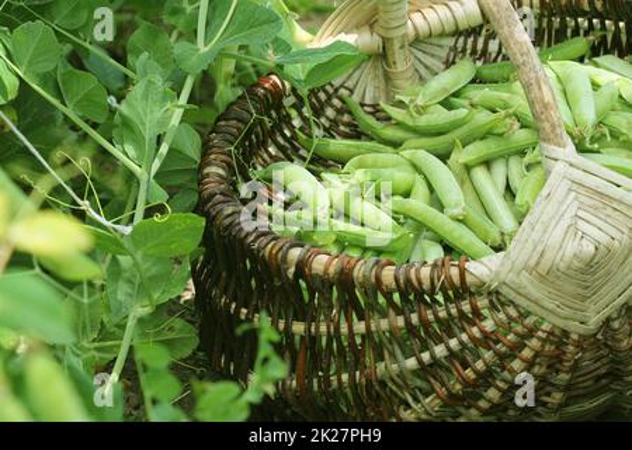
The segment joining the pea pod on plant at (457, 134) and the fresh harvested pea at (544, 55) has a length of 11.3cm.
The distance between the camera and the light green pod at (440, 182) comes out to 106.6cm.
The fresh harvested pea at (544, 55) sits 117.2cm from the camera.
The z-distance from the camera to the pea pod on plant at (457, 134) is 110.1cm.
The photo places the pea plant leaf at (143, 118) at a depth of 99.3cm.
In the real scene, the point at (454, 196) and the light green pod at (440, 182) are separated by 2.0cm, point to point.
